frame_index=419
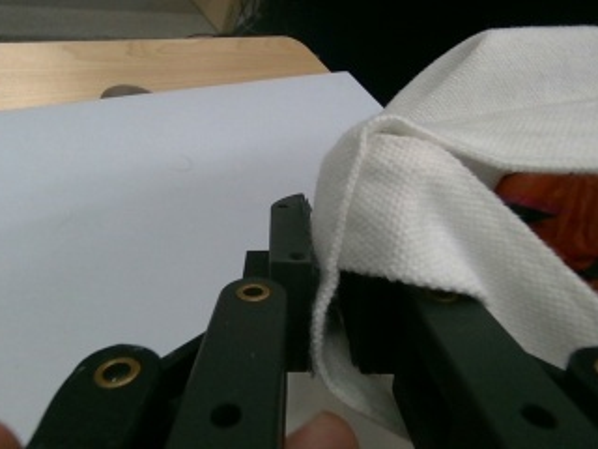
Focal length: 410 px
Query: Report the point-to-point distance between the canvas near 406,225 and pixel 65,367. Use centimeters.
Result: ~16.8 cm
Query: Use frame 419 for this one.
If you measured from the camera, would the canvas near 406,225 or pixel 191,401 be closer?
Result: Pixel 191,401 is nearer.
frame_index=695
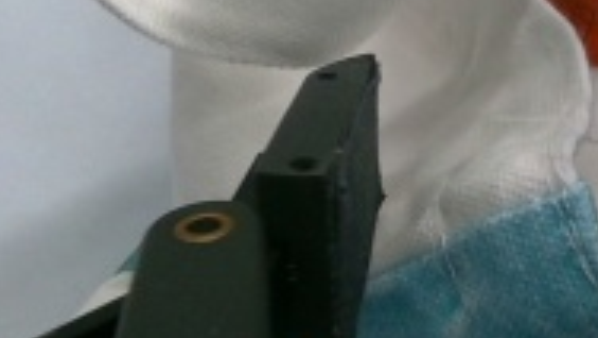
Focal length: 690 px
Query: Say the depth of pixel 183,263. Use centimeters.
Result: It's 6.9 cm away.
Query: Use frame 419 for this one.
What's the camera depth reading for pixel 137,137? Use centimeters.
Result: Estimated at 26.8 cm.
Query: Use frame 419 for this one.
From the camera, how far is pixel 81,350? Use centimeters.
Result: Its depth is about 17.9 cm.
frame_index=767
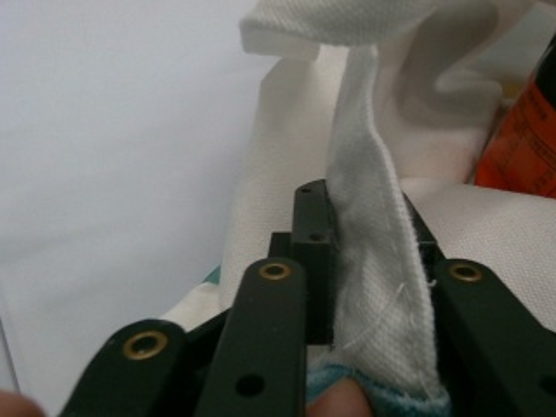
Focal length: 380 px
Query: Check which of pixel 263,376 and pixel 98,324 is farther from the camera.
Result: The farther one is pixel 98,324.
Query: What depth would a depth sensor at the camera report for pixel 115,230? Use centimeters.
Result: 17.4 cm.
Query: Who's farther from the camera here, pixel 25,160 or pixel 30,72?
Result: Pixel 30,72 is further away.
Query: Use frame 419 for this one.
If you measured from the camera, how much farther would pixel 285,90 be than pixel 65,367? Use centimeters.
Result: Around 20.3 cm, I think.
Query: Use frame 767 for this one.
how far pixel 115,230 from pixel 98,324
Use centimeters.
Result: That's roughly 4.1 cm.
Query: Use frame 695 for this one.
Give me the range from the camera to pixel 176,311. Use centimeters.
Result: About 6.3 cm.
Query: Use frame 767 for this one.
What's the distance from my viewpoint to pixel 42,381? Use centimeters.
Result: 14.2 cm, roughly.
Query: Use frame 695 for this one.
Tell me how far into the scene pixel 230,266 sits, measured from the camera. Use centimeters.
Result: About 6.8 cm.
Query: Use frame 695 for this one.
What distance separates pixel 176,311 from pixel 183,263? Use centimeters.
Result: I get 0.7 cm.
